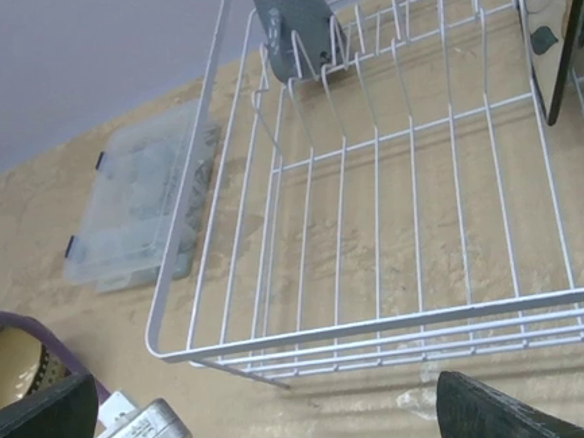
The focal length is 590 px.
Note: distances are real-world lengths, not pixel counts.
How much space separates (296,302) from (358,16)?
331 mm

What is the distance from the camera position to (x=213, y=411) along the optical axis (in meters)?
0.45

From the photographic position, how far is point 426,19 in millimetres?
574

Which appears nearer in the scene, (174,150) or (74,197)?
(174,150)

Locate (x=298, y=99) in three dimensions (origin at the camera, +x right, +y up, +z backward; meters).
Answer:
(0.006, 0.123, -0.608)

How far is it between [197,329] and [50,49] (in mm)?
451

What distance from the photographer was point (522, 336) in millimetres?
319

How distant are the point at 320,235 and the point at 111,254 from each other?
0.715 ft

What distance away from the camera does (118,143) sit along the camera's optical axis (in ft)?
2.21

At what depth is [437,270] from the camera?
1.377 ft

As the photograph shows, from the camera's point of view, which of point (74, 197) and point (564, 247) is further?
point (74, 197)

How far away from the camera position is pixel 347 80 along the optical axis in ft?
1.92

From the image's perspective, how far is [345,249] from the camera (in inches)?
18.56

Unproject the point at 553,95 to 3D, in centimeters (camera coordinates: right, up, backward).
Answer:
(16.8, 8.0, -38.4)

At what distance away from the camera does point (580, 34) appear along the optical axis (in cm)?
35.6

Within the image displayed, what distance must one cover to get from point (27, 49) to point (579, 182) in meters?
0.66

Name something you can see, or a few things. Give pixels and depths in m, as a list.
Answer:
- dish rack (444, 216): 0.442 m

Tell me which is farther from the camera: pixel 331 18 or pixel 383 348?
pixel 331 18
